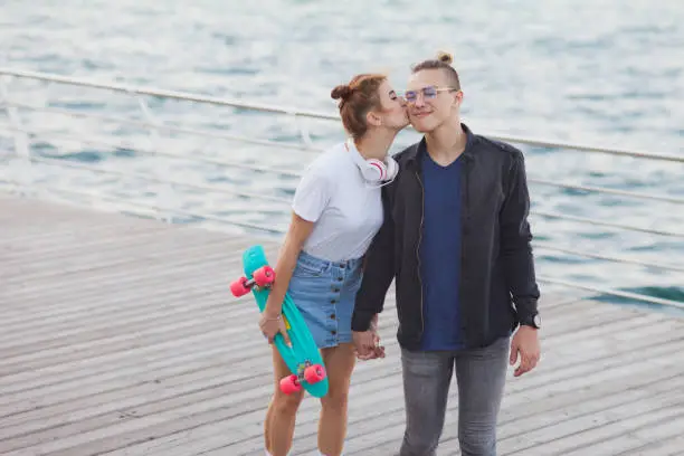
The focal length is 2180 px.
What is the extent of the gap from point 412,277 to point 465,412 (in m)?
0.45

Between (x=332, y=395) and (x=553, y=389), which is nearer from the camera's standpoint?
(x=332, y=395)

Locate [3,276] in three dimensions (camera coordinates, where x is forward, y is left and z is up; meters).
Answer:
(12.19, 1.89, -0.27)

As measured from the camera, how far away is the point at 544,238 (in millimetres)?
23152

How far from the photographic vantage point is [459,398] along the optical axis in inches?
250

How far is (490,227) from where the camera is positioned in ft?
19.8

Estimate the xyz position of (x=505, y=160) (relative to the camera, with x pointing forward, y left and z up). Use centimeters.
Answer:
(604, -45, 19)

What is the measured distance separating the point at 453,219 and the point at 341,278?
0.60 meters

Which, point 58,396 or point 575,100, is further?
point 575,100

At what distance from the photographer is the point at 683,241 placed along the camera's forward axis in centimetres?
2398

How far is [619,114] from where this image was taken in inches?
1493

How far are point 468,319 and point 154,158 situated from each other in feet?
86.9

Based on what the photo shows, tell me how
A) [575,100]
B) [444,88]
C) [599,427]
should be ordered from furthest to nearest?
1. [575,100]
2. [599,427]
3. [444,88]

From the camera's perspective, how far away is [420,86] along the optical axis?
5.94 metres

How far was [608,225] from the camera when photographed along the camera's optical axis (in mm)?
11392

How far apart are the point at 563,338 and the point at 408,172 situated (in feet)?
14.3

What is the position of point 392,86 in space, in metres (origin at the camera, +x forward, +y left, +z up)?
(6.24, -0.15, 0.41)

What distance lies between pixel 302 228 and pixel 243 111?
97.2 feet

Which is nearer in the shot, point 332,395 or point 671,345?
point 332,395

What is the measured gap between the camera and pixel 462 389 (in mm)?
6329

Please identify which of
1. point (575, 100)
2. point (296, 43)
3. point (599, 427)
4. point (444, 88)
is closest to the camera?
point (444, 88)

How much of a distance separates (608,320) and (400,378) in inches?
68.9

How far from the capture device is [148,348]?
33.1 ft
